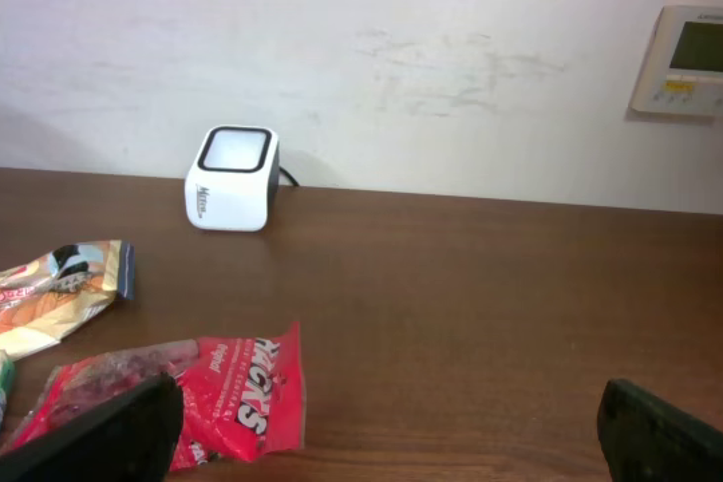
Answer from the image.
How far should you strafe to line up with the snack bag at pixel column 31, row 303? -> left 27.2 centimeters
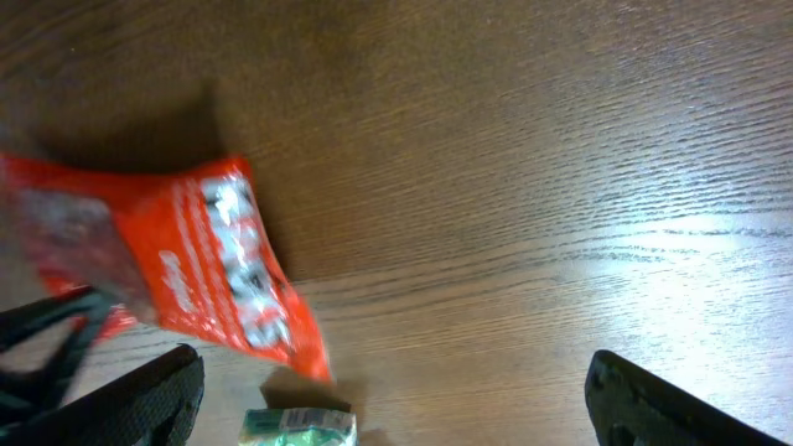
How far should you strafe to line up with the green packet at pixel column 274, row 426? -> left 7.6 centimeters
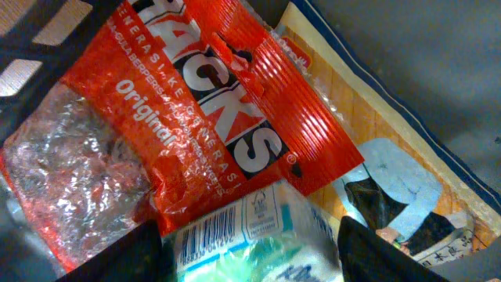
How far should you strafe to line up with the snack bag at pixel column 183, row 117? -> left 2.5 centimeters
